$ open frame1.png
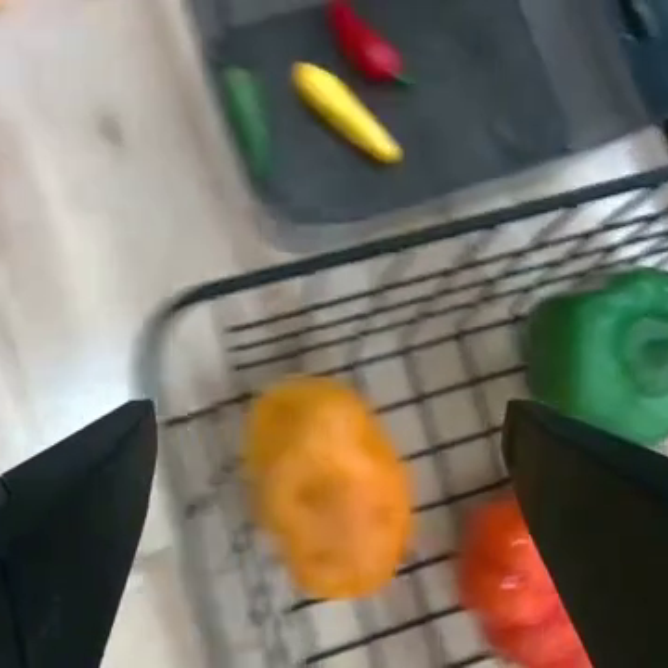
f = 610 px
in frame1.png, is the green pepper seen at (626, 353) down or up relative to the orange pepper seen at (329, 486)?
up
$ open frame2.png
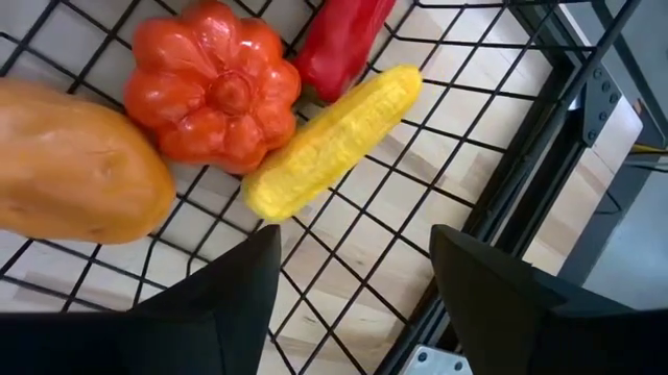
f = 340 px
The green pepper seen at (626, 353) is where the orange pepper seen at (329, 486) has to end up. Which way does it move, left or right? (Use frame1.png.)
right
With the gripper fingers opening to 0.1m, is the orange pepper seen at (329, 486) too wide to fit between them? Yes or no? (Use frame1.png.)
no
